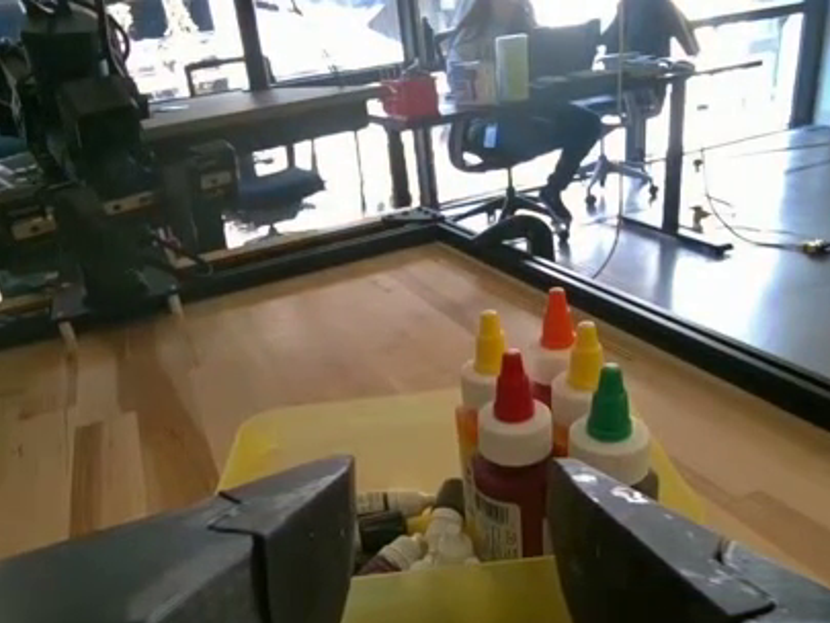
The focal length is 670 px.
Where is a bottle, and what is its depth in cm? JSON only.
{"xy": [515, 423], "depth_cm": 24.3}
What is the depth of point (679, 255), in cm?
302.5
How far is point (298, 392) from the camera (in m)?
0.502
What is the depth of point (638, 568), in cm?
7.4
